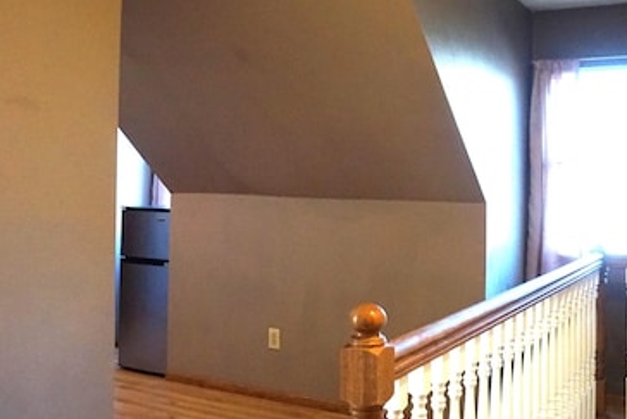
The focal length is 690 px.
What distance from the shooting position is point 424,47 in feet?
9.35

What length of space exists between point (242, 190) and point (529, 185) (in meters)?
1.69

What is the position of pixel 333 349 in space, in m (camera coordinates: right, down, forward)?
(0.11, 0.77, 3.91)

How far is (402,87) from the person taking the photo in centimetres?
306

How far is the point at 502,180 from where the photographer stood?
361 cm

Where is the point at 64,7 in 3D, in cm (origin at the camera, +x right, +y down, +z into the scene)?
(-83, -68, 235)

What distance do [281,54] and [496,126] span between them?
119 cm

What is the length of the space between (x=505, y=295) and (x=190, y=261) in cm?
273

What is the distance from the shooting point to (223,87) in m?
3.54

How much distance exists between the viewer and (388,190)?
3.66m

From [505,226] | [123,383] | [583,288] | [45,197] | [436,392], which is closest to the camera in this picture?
[436,392]

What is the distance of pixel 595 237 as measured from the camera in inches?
148

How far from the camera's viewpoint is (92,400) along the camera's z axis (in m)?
2.54

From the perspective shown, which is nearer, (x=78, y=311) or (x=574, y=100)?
(x=78, y=311)

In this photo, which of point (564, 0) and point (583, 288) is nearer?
point (583, 288)

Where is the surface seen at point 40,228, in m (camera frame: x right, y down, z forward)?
(-0.88, 0.06, 2.33)

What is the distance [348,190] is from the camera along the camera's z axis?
3.79 metres

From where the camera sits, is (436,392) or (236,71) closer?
(436,392)

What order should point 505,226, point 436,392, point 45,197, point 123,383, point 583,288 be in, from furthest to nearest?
point 123,383 → point 505,226 → point 583,288 → point 45,197 → point 436,392

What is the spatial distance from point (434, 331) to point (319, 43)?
70.1 inches

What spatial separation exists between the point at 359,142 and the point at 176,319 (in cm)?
182

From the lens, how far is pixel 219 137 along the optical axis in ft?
12.7

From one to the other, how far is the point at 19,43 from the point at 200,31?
46.3 inches
